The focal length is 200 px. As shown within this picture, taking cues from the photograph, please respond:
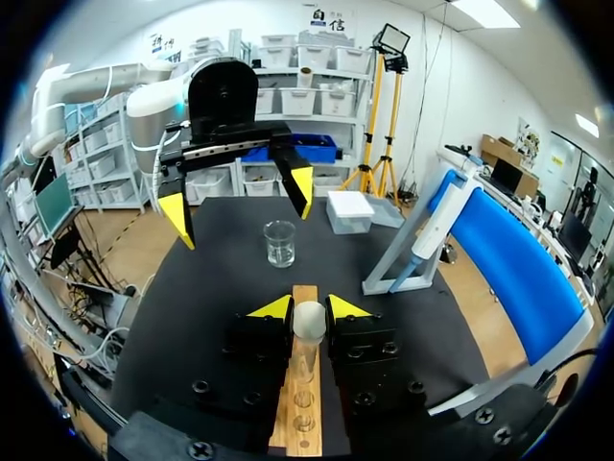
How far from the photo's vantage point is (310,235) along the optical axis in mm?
527

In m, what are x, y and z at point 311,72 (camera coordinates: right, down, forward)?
(0.001, -1.112, 1.174)

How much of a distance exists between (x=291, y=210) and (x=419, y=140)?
2.340m

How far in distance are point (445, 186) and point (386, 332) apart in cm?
24.6

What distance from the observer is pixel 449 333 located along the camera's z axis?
11.19 inches

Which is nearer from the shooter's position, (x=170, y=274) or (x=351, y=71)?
(x=170, y=274)

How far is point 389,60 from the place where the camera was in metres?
1.341

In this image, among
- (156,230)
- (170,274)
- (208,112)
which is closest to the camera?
(208,112)

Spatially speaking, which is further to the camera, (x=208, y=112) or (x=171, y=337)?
(x=171, y=337)

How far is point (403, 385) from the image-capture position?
2.00 inches

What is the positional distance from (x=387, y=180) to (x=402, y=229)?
7.698ft

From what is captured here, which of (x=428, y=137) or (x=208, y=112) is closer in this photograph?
(x=208, y=112)

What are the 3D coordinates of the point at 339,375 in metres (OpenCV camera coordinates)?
(0.011, 0.057, 0.062)

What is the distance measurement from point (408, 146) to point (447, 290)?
230.6 centimetres

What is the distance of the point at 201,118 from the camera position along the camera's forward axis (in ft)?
0.496

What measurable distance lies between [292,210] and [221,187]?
154.3 centimetres

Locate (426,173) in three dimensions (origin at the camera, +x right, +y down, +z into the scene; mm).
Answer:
(1587, -712, 2406)

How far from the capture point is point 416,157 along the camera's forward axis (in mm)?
2289

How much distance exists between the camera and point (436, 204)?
248 millimetres

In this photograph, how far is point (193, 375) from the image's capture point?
214 mm

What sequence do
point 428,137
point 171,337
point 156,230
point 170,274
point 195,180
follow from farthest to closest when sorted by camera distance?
1. point 428,137
2. point 195,180
3. point 156,230
4. point 170,274
5. point 171,337

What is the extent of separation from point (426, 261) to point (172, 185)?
1.742ft

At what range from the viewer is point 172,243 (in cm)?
153.8
